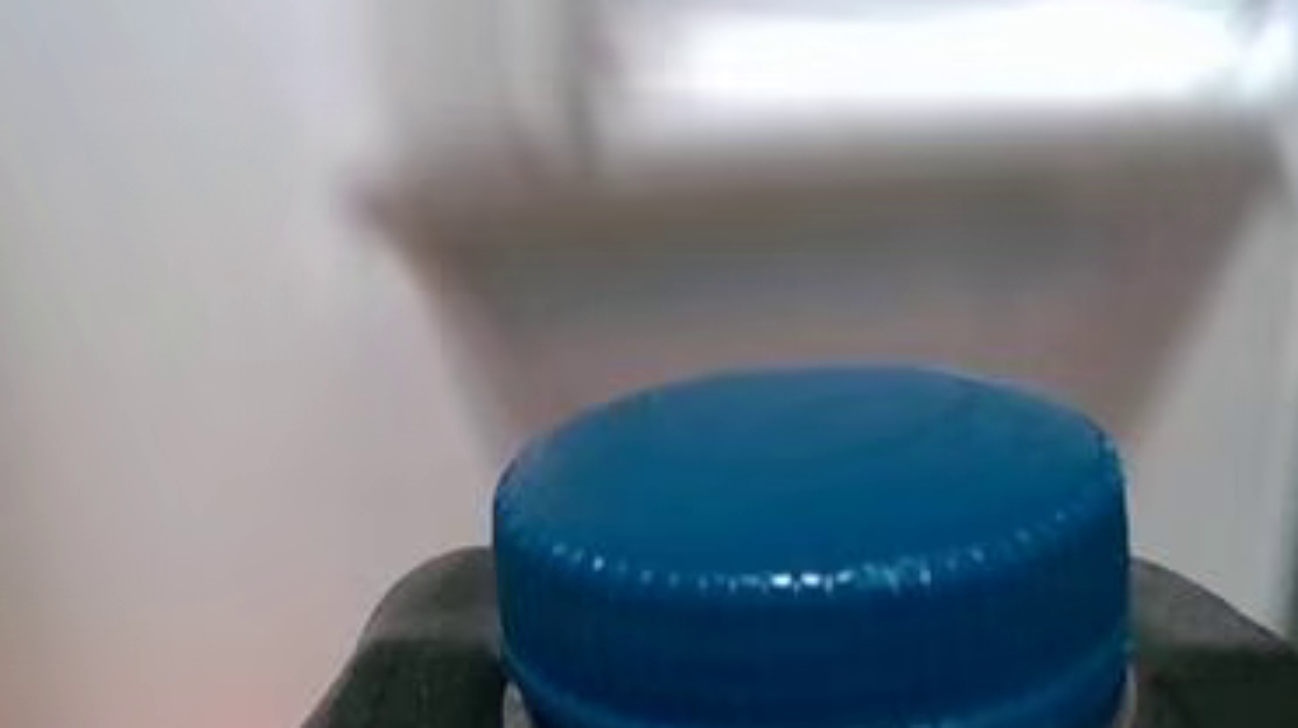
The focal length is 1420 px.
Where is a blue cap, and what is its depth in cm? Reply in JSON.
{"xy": [816, 600], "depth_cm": 5.8}
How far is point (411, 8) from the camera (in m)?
0.22
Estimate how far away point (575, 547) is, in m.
0.06
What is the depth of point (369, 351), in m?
0.24
